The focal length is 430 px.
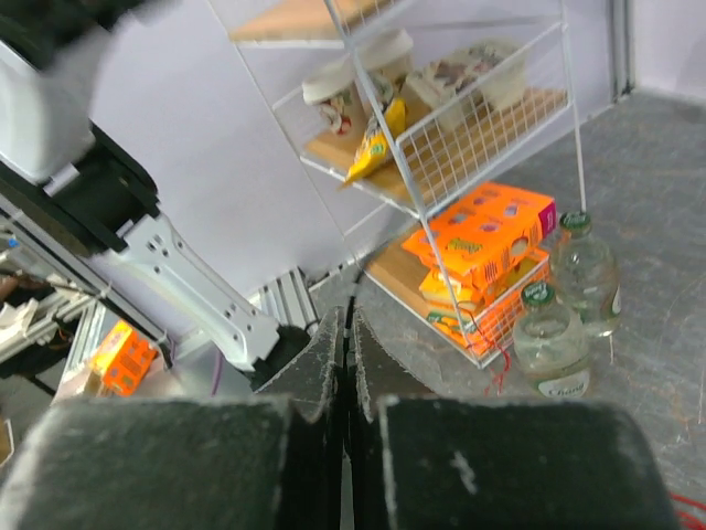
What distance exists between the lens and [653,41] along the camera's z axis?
2.401ft

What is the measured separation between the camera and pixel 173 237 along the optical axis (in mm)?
432

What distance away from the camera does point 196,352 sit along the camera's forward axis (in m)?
0.802

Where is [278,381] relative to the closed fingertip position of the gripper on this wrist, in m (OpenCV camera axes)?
(-0.012, 0.005, -0.063)

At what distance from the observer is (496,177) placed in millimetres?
781

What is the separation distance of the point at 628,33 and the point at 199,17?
72.4 centimetres

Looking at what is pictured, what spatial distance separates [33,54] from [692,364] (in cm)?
58.5

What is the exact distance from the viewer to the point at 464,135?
0.418 m

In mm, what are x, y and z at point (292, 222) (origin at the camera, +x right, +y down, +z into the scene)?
(-106, -78, 785)

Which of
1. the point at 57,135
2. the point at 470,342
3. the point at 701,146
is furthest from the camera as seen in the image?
the point at 701,146

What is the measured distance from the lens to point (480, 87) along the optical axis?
402 mm

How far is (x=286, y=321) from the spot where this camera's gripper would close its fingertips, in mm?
619

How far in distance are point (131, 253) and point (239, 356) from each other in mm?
159

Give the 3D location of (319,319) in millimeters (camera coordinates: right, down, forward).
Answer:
(-53, 90, 718)

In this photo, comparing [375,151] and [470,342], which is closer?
[375,151]

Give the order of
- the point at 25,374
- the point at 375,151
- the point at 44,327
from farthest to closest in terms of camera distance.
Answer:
the point at 25,374
the point at 44,327
the point at 375,151

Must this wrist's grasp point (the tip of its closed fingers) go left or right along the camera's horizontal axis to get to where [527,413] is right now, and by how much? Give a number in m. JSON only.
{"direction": "right", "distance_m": 0.016}

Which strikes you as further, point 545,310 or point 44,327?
point 44,327

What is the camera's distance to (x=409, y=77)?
48.8 centimetres

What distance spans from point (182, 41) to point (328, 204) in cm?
33.5

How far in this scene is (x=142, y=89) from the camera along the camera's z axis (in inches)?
23.59

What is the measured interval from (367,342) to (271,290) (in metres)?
0.743

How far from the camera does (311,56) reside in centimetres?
63.7

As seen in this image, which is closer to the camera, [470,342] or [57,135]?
[57,135]

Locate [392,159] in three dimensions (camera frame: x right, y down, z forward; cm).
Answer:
(4.2, -11.0, 44.6)

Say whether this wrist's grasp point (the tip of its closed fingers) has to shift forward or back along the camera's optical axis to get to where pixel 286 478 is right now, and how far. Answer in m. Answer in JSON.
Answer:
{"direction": "back", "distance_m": 0.115}

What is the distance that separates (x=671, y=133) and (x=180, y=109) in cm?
75.0
